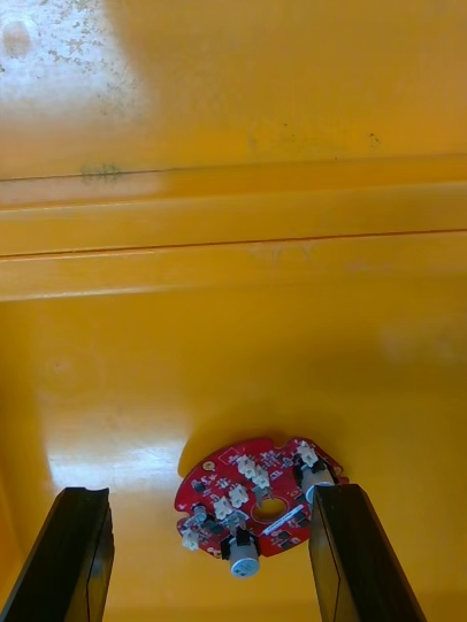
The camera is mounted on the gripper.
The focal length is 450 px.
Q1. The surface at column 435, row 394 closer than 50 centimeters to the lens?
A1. Yes.

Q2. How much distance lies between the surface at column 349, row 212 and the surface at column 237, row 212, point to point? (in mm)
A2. 35 millimeters.

